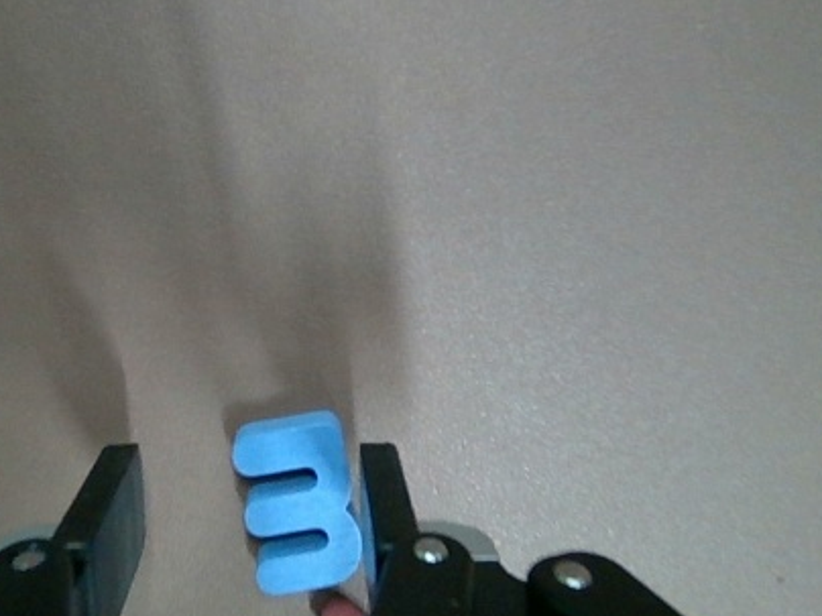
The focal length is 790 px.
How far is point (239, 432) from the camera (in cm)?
17.2
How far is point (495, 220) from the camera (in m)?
0.17
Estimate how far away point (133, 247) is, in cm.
17.1
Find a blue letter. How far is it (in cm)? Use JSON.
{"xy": [302, 503], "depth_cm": 16.9}
